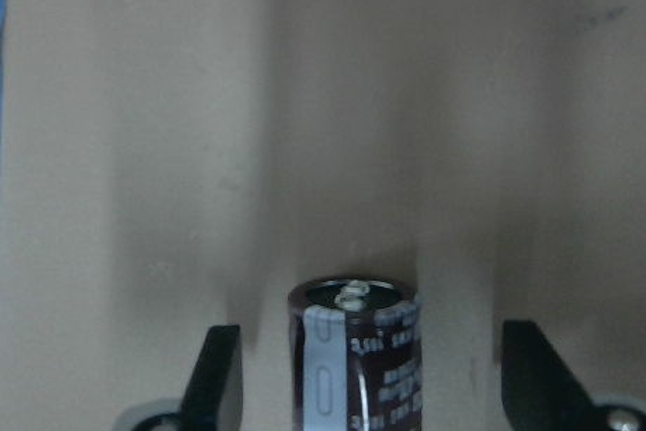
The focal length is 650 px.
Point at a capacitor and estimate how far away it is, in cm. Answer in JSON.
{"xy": [353, 325], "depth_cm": 13.5}
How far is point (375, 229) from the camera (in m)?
0.16
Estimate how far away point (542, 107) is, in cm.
15.6
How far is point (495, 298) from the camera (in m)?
0.16
